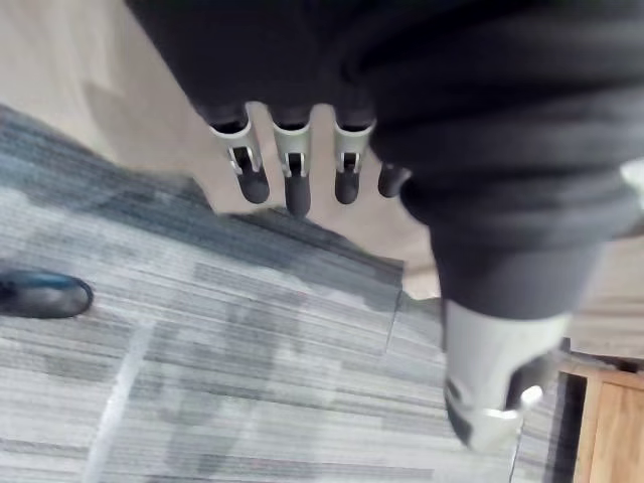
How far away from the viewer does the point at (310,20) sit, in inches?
1.7 inches
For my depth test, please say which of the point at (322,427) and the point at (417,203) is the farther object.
The point at (322,427)
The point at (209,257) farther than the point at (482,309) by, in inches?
18.7 inches
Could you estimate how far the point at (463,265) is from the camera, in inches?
2.6 inches
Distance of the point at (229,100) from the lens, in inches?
2.6 inches
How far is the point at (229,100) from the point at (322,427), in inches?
27.3 inches
